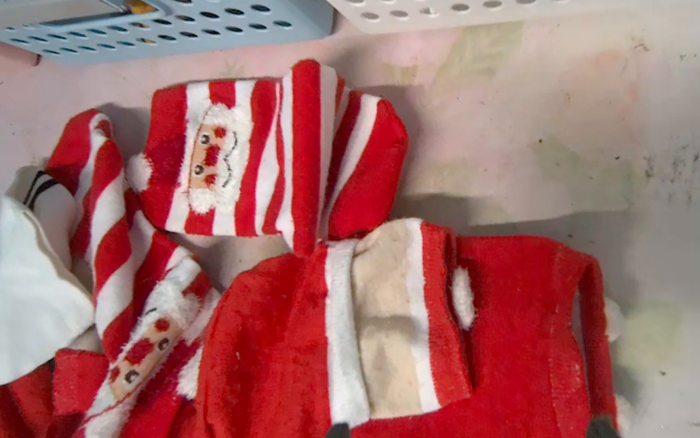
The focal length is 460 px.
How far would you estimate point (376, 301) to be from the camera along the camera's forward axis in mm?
203

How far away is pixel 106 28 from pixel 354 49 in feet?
0.426

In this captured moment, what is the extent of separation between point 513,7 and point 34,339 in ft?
0.998

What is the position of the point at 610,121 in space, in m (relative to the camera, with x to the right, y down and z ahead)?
(0.116, -0.040, 0.180)

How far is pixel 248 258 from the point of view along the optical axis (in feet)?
0.875

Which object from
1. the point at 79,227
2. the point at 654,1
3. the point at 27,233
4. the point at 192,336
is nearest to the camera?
the point at 654,1

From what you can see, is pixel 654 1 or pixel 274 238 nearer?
pixel 654 1

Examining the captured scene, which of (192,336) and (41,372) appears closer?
(192,336)

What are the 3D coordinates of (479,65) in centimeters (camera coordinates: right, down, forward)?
(6.4, -7.0, 21.2)

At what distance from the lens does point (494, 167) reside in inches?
8.07

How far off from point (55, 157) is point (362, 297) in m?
0.236

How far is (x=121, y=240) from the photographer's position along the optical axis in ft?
0.908

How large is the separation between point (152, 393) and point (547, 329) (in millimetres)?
187

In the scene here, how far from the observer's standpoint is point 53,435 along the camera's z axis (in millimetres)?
299

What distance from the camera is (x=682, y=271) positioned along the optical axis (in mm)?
163

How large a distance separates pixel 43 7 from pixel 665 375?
296mm

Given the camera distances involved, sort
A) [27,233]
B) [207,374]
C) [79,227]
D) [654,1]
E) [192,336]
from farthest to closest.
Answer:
[79,227]
[27,233]
[192,336]
[207,374]
[654,1]

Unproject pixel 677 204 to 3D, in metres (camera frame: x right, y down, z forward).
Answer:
(0.136, -0.005, 0.165)

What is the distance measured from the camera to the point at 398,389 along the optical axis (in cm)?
20.0

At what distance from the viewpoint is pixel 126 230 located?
0.916ft

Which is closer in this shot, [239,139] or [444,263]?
[444,263]

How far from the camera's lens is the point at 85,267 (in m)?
0.321

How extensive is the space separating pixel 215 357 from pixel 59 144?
0.193 meters
